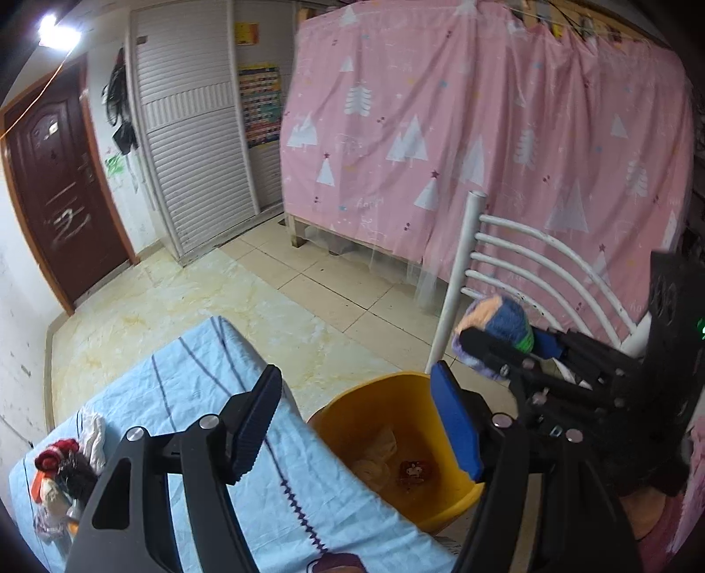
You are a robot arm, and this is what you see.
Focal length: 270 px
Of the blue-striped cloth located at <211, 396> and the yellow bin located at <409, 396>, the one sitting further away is the yellow bin.
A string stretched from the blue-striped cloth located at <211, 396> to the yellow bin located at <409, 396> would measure 301 mm.
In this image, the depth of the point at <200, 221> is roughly 1683 mm.
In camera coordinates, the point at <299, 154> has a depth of 1329 mm.
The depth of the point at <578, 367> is 132 mm.
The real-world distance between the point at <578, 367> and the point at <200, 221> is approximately 2099 mm.
